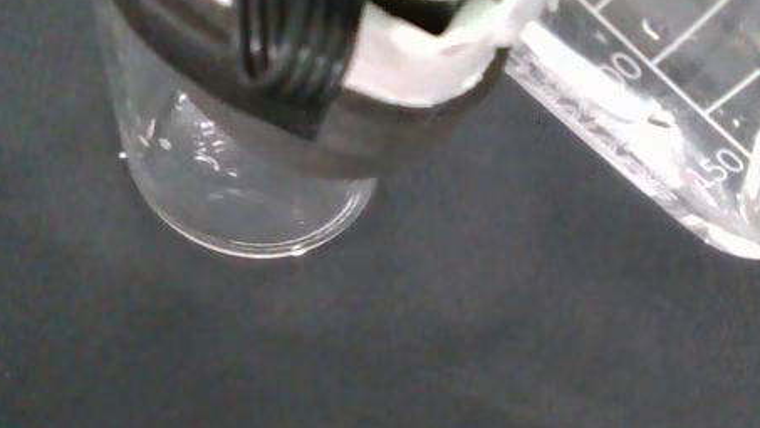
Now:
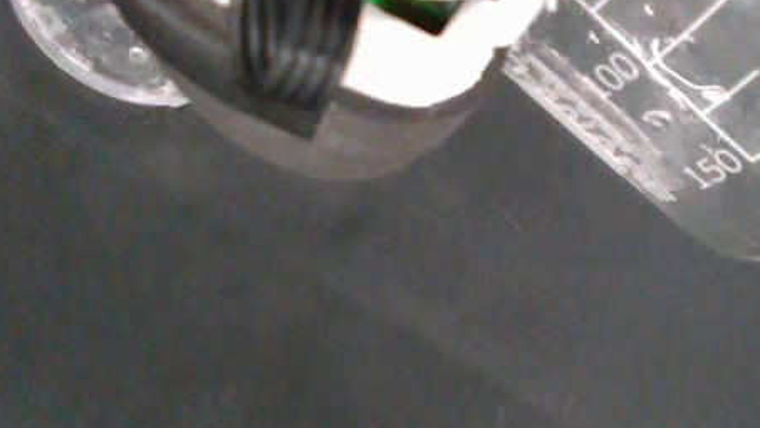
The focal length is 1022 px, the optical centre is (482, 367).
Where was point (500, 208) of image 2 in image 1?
[654, 293]
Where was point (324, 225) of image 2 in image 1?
[460, 340]
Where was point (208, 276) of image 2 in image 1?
[346, 407]
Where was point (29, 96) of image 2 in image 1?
[161, 270]
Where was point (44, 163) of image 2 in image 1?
[179, 326]
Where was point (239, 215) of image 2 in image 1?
[370, 344]
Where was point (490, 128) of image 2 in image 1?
[627, 216]
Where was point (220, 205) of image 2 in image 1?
[351, 338]
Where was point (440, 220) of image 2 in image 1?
[586, 316]
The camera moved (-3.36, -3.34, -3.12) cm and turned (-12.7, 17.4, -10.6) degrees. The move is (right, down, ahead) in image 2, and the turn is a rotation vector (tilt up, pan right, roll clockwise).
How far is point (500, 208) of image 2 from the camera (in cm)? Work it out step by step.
In image 1: (654, 293)
Lens distortion: small
Corrected for the turn = (654, 293) rotated by (12.7, -17.4, 10.6) degrees = (375, 64)
Disparity in y = 64 - 208 = -144 px
Pixels from centre = 64 - 367 = -303 px
Depth = (focal length * move down - pixels from centre * move ahead) / disparity = (1022 * (-3.34) - (-303) * (-3.12)) / (-144) = (-3413.48 - 945.36) / (-144) = -4358.84 / (-144) = 30.3 cm
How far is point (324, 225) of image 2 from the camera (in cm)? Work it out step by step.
In image 1: (460, 340)
Lens distortion: small
Corrected for the turn = (460, 340) rotated by (12.7, -17.4, 10.6) degrees = (160, 65)
Disparity in x = 160 - 324 = -164 px
Pixels from centre = 160 - 482 = -322 px
Depth = (focal length * move right - pixels from centre * move ahead) / disparity = (1022 * (-3.36) - (-322) * (-3.12)) / (-164) = (-3433.92 - 1004.64) / (-164) = -4438.56 / (-164) = 27.1 cm
